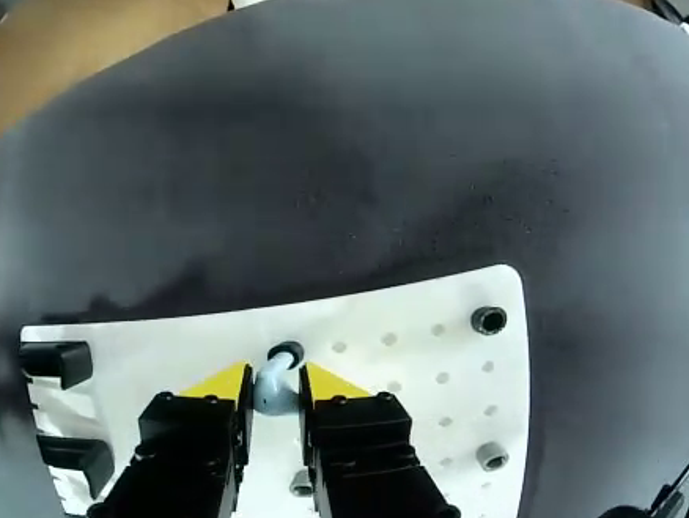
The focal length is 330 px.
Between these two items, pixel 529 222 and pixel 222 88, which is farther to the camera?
pixel 222 88

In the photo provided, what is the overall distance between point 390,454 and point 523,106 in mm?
162

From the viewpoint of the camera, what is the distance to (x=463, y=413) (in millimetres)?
123

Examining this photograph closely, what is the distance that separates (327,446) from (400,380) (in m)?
0.06

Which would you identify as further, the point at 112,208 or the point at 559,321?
the point at 112,208

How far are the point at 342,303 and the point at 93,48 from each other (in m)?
1.97

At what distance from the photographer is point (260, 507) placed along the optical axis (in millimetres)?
124

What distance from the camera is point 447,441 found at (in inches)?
4.81

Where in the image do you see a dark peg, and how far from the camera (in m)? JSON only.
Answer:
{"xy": [490, 321], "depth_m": 0.119}

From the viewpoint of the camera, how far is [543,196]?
0.14 meters

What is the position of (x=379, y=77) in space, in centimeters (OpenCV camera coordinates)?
(2.1, -8.9, 14.8)

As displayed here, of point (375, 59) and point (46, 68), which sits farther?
point (46, 68)

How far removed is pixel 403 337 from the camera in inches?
5.06

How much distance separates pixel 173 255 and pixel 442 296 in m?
0.12

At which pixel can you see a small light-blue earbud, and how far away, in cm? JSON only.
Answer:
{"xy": [274, 388], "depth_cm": 10.2}

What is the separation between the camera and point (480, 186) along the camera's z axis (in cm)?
13.8

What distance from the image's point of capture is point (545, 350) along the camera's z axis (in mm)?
128

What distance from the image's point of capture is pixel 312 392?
0.10 metres

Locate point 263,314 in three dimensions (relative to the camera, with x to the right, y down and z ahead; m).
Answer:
(-0.033, 0.023, 0.134)
